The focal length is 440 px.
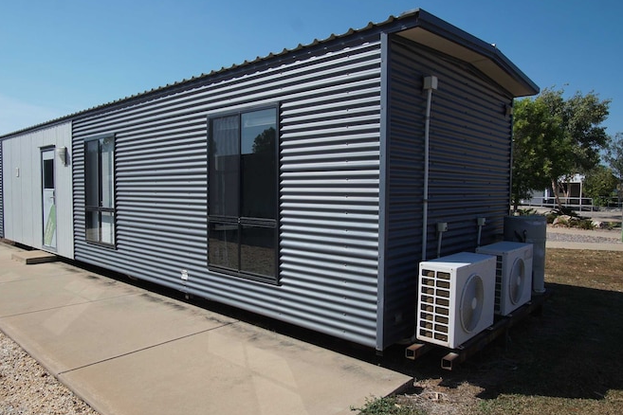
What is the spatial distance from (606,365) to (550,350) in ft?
1.57

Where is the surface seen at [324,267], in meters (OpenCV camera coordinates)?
(0.12, 0.57, 4.22)

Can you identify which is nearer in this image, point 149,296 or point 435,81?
point 435,81

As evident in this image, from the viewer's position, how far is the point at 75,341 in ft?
14.3

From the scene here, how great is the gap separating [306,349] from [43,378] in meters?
2.31

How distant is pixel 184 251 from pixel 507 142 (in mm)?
4626

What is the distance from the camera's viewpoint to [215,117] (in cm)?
535

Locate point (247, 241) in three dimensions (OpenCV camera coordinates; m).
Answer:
(-0.74, 0.38, 5.00)

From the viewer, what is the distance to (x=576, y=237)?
1566 centimetres

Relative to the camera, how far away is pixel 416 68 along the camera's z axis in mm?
4180

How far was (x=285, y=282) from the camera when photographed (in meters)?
4.55

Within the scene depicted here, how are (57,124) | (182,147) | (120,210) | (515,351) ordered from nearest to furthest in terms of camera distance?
(515,351) < (182,147) < (120,210) < (57,124)

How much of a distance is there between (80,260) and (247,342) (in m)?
5.44

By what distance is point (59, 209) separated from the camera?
8916 mm

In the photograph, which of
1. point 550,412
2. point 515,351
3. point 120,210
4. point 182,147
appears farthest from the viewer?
point 120,210

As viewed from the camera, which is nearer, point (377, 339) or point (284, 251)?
point (377, 339)

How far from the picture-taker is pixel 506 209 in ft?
20.5

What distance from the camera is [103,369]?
12.2ft

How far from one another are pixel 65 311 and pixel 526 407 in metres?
5.15

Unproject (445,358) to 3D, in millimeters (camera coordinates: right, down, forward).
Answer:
(1045, 1191, 3542)

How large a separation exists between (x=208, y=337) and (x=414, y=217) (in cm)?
243

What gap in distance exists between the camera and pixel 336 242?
163 inches

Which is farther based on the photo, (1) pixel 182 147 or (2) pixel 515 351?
(1) pixel 182 147
